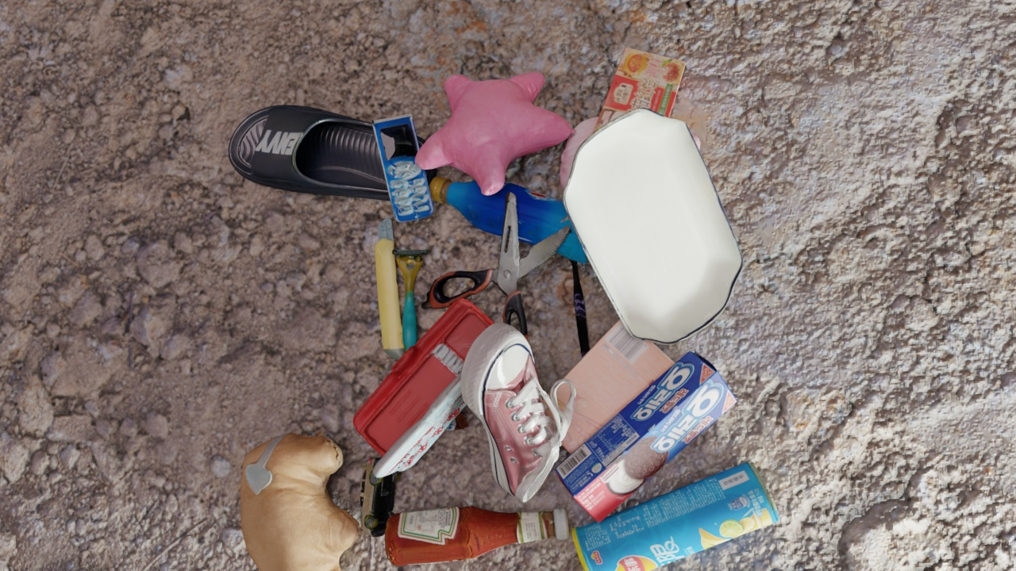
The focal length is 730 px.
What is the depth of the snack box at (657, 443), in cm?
79.6
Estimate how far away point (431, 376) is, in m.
0.75
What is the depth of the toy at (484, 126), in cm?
84.9
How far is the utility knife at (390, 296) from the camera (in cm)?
89.1
